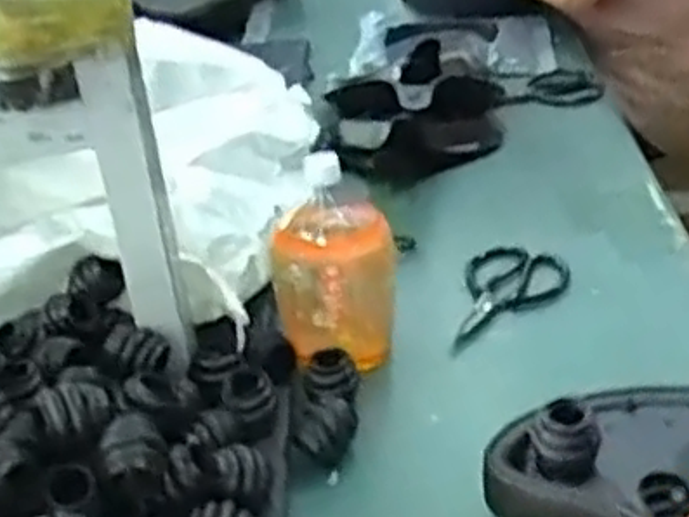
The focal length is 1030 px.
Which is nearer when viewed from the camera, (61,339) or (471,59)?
(61,339)

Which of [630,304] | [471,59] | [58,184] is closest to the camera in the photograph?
[58,184]

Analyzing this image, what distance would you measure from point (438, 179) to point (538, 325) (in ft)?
1.12

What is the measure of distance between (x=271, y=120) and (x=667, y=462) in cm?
79.5

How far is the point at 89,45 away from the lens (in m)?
0.74

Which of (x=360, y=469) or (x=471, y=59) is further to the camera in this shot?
(x=471, y=59)

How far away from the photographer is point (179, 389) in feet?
2.74

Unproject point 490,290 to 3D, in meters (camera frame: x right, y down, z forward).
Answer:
(0.147, 0.033, 1.042)

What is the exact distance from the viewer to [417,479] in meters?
0.87

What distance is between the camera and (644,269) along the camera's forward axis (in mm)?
1052

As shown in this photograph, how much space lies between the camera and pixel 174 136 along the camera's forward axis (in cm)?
130.1

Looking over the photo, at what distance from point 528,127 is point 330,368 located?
636mm

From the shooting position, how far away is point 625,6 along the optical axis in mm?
1717

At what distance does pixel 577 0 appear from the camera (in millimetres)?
1641

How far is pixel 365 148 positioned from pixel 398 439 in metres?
0.57

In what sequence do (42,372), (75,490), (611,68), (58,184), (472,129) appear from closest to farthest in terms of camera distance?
(75,490), (42,372), (58,184), (472,129), (611,68)

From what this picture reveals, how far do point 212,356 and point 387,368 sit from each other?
161 mm

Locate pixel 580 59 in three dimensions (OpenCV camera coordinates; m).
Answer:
(0.380, -0.320, 1.673)

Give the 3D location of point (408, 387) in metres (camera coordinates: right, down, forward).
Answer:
(0.058, 0.116, 0.922)

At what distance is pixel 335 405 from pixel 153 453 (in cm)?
20.2

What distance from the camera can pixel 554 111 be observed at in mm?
1446

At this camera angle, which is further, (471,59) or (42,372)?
(471,59)

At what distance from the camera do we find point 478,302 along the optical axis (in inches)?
40.31
